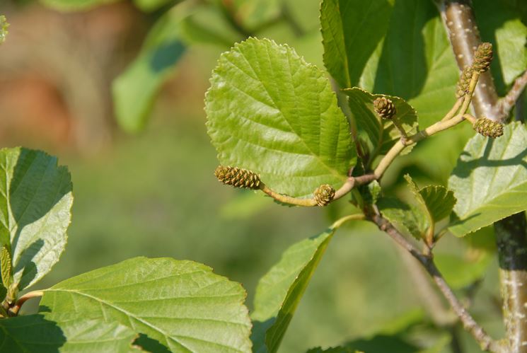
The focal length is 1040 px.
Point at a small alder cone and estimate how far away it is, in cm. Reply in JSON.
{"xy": [238, 177], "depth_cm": 39.2}
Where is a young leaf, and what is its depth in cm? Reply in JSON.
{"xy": [277, 119], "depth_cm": 42.0}
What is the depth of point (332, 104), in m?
0.405
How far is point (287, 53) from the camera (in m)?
0.405
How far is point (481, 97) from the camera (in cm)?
43.5
